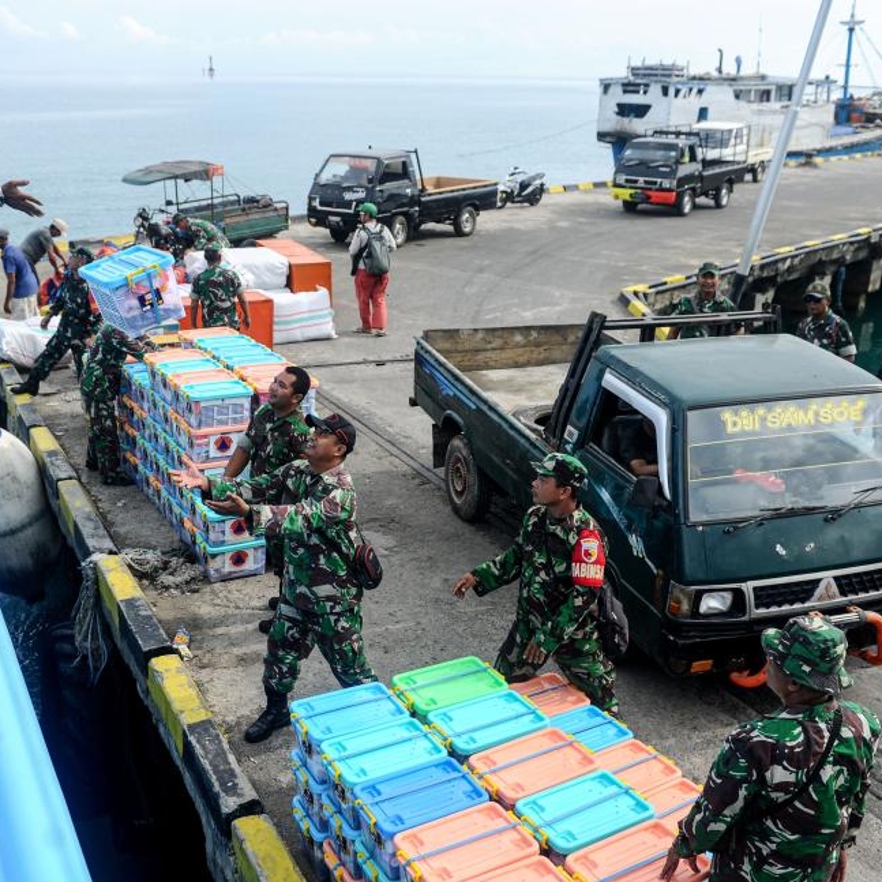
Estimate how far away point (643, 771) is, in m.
4.30
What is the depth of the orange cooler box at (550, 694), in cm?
493.8
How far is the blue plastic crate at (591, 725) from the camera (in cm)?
462.1
